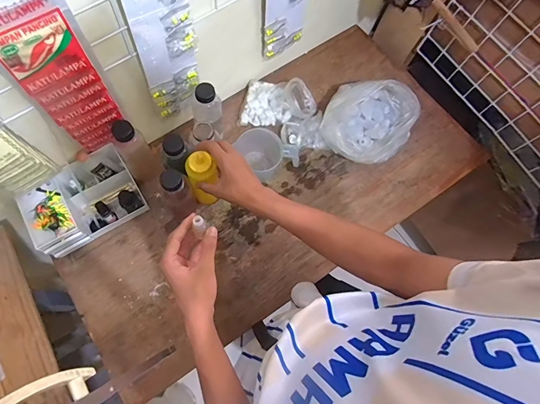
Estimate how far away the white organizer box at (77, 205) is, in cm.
74.7
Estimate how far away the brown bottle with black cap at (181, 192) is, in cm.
71.4
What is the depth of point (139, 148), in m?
0.720
